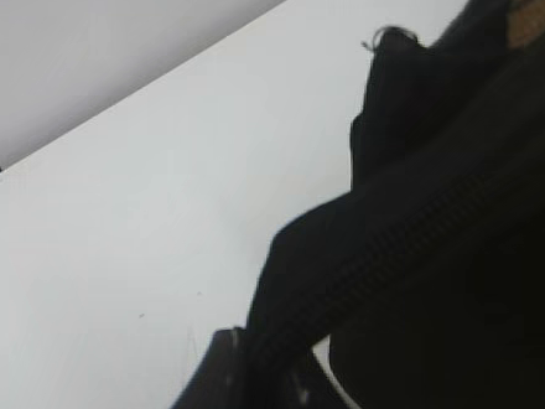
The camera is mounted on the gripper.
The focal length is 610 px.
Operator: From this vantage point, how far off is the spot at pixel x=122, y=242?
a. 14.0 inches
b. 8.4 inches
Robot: a
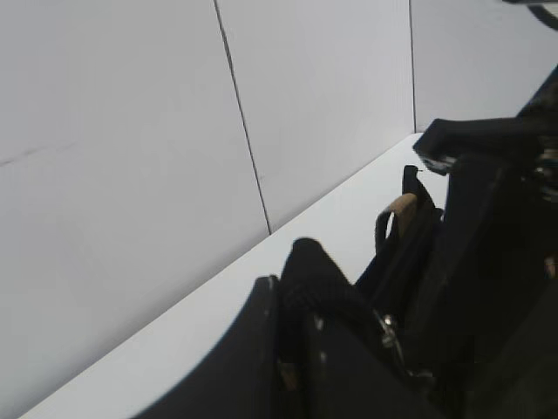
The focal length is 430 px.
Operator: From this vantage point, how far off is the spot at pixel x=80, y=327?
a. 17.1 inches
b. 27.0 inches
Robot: a
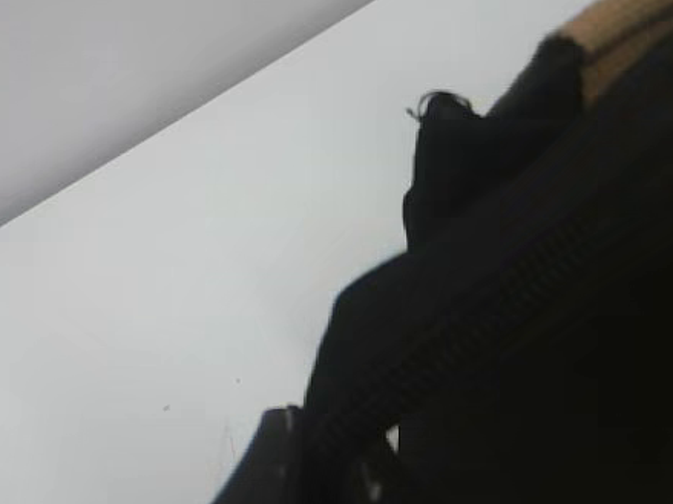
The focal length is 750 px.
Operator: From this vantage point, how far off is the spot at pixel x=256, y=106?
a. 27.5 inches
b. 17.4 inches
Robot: b
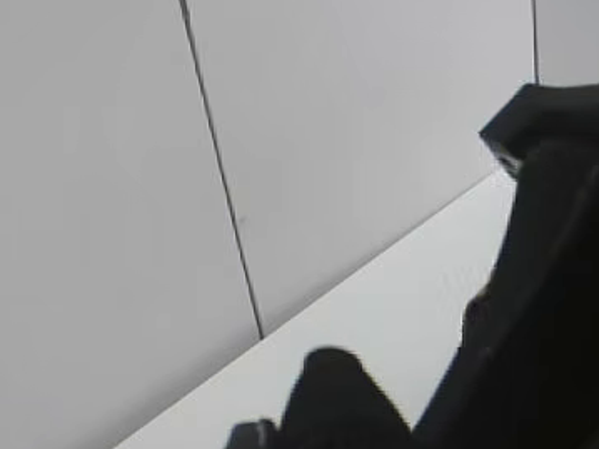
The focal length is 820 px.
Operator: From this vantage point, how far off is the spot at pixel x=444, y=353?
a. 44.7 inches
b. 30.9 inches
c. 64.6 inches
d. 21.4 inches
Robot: d
